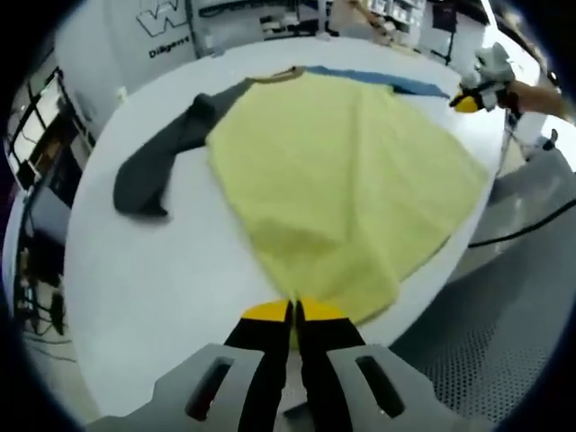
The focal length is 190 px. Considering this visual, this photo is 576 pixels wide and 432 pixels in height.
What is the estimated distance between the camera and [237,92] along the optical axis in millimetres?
247

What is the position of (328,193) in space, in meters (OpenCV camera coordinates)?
(0.031, -0.019, 0.162)

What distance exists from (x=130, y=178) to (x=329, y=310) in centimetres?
26.1

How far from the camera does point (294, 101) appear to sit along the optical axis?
0.228 metres

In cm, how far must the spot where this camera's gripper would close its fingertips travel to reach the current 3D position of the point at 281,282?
1.0

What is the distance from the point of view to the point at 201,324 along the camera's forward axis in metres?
0.116

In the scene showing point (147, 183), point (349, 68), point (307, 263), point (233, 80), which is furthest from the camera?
point (349, 68)

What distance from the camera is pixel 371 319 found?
0.118 meters

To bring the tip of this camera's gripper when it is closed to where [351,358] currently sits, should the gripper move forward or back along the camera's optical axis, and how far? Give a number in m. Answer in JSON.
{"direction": "back", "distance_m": 0.072}

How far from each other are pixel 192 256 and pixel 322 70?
374 mm

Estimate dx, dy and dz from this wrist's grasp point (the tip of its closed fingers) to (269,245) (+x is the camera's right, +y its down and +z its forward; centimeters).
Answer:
(-1.5, -2.8, 2.0)

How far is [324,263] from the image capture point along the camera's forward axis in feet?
0.446

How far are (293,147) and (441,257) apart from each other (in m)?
0.185

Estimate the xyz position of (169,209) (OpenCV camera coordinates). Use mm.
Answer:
(-119, -6, 159)

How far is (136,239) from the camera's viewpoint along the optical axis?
0.467 feet

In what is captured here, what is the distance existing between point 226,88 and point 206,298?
32.7 centimetres

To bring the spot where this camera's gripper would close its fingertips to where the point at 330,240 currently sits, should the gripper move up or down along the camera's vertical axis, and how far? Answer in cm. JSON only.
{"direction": "up", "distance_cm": 3.2}

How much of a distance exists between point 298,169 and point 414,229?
0.394ft

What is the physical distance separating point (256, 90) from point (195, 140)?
0.128 meters

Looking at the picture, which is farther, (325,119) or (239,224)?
(325,119)

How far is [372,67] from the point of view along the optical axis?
376mm

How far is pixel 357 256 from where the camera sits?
0.134 metres

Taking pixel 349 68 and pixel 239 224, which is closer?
pixel 239 224

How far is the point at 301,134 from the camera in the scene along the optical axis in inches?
7.71

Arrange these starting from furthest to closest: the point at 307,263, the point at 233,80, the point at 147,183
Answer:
the point at 233,80 > the point at 147,183 > the point at 307,263

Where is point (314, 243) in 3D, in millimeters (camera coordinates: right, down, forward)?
(17, 21, 142)

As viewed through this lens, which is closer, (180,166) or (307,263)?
(307,263)
